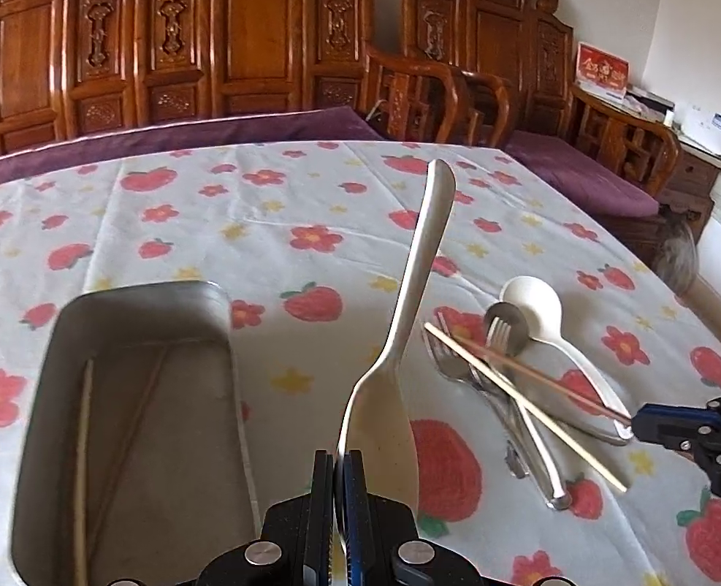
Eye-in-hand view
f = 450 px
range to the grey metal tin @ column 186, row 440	25.3 cm
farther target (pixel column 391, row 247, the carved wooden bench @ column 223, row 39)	the carved wooden bench @ column 223, row 39
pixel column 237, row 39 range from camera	112.3 cm
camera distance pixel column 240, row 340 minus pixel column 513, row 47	-104.0 cm
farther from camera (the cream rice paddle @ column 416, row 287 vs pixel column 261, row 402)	pixel column 261, row 402
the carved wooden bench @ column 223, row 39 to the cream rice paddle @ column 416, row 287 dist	128.1 cm
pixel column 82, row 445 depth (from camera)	23.0 cm
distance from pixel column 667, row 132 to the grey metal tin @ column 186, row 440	147.3 cm
